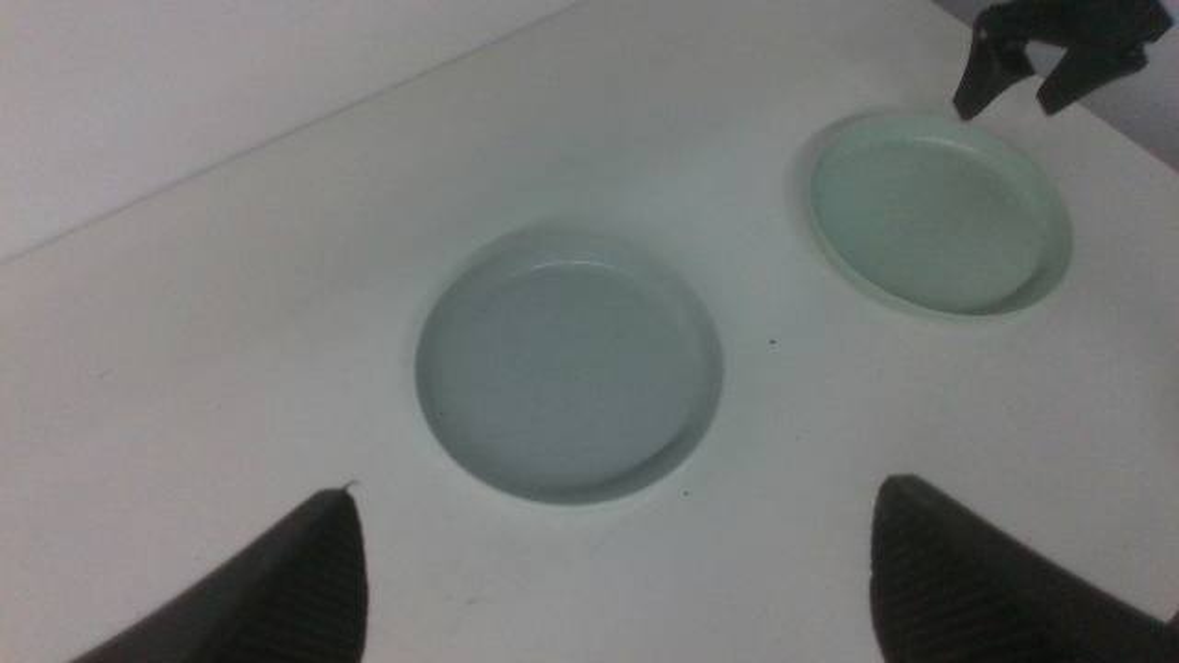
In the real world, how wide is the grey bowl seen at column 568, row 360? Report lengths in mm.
187 millimeters.

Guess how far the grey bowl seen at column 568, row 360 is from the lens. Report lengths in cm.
52.5 centimeters.

